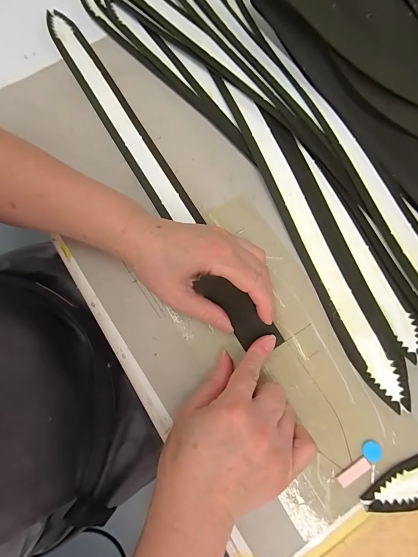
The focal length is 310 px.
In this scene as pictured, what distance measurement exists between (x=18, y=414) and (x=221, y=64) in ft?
1.271

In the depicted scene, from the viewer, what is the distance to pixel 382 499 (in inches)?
9.92

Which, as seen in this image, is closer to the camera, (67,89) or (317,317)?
(317,317)

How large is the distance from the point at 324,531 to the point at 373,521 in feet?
0.133

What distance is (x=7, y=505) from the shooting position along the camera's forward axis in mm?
209

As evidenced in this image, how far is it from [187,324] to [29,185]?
177 mm

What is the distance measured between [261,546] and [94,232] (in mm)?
292

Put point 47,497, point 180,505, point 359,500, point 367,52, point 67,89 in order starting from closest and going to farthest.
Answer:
1. point 180,505
2. point 47,497
3. point 359,500
4. point 367,52
5. point 67,89

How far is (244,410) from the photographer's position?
215 mm

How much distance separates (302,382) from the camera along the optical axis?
0.275 meters

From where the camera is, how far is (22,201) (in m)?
0.249

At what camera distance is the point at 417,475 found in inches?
10.04

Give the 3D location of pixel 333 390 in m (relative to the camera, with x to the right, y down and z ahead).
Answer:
(0.111, 0.100, 0.273)

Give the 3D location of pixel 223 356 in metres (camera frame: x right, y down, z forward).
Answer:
(0.013, 0.069, 0.270)

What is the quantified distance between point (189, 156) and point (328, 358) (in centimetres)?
24.8

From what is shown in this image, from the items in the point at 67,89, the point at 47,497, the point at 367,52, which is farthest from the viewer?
the point at 67,89

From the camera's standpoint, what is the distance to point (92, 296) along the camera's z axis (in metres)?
0.297

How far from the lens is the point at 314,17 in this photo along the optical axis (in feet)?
0.996

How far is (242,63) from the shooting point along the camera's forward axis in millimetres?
327

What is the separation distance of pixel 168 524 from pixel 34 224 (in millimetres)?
253

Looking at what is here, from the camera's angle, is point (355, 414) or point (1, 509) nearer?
point (1, 509)

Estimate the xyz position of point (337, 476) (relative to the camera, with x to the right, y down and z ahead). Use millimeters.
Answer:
(108, 168, 258)

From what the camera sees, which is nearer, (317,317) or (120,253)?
(120,253)
